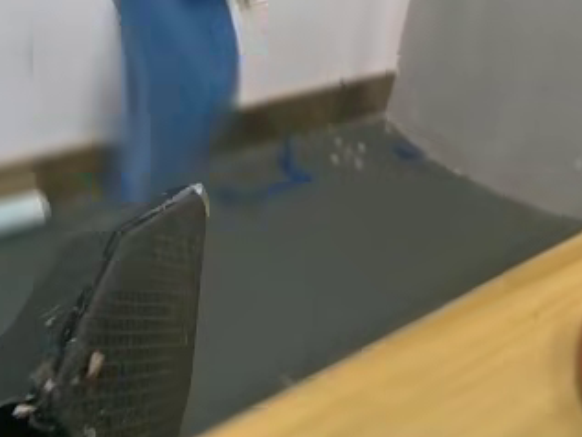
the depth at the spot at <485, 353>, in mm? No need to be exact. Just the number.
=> 335
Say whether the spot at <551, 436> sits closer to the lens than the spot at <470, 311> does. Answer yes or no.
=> yes
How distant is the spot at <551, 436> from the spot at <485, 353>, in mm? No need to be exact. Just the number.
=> 47
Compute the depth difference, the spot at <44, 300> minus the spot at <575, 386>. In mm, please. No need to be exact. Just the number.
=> -242
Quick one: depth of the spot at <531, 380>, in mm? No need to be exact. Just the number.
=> 325
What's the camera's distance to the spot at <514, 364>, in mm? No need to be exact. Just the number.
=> 331
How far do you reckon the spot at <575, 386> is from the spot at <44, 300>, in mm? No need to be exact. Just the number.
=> 293
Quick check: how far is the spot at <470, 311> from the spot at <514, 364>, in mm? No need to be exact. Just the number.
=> 34
